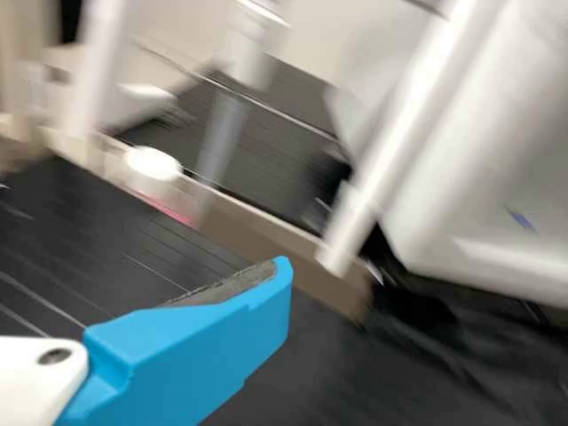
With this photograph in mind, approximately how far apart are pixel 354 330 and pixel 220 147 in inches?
7.97

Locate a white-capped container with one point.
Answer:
(152, 169)

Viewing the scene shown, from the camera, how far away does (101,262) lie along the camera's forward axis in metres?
0.303

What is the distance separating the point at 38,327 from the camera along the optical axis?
0.251 metres

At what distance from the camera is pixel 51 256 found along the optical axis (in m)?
0.292

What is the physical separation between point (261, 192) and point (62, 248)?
0.213 metres

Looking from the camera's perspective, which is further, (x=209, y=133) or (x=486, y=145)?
(x=209, y=133)

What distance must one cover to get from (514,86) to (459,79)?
3.7 cm

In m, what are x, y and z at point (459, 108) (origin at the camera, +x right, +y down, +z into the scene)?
(0.122, -0.072, 0.280)

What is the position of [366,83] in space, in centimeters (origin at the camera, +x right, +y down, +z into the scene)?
(9.4, -14.7, 45.9)

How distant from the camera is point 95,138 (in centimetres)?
39.9

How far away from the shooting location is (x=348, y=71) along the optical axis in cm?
54.3

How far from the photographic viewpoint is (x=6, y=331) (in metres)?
0.243

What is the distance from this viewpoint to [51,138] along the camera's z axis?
1.261ft

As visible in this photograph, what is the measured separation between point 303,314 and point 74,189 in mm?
225

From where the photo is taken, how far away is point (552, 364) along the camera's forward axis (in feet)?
1.283

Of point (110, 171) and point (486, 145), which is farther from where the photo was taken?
point (110, 171)

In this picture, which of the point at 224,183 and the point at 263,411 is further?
the point at 224,183
